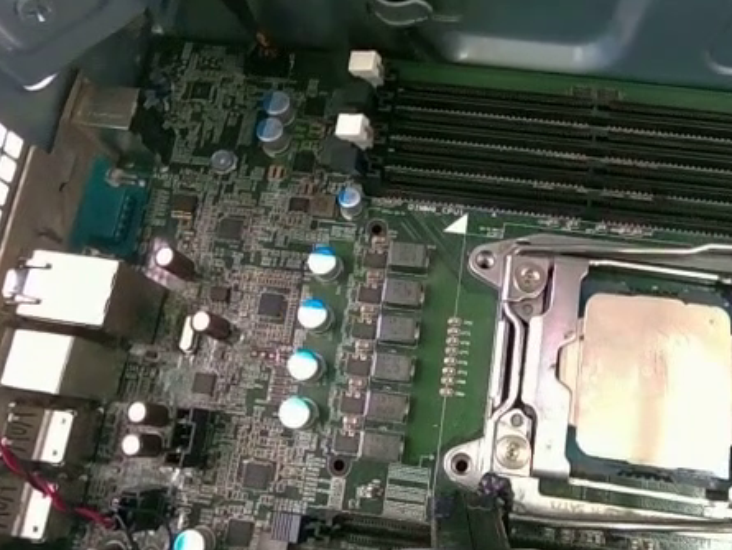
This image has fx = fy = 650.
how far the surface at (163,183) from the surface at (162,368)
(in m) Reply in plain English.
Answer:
The surface at (163,183) and the surface at (162,368) sit about 0.056 metres from each other.
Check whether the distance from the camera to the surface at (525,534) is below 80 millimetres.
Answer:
No
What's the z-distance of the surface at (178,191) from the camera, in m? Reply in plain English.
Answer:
In camera coordinates, the surface at (178,191) has a depth of 0.203 metres.
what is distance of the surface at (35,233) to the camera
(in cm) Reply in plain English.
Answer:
The surface at (35,233) appears at a camera distance of 17.4 centimetres.
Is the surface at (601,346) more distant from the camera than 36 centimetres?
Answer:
No
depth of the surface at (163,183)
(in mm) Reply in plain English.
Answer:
The distance between the lens and the surface at (163,183) is 205 millimetres.
